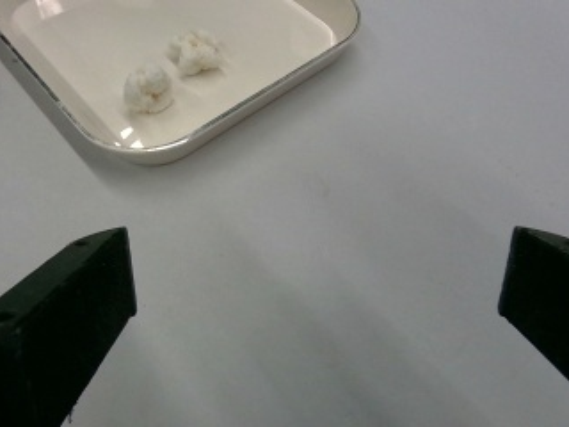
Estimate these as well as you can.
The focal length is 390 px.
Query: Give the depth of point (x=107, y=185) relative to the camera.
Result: 15.7 cm
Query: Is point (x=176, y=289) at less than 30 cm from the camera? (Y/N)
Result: Y
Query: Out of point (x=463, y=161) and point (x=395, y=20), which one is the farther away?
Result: point (x=395, y=20)
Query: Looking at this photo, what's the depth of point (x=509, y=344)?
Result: 14.0 cm
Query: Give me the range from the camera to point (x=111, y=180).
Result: 15.8 cm
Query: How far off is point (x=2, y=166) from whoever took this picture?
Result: 15.7 cm
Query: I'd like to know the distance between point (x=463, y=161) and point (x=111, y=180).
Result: 15.6 cm
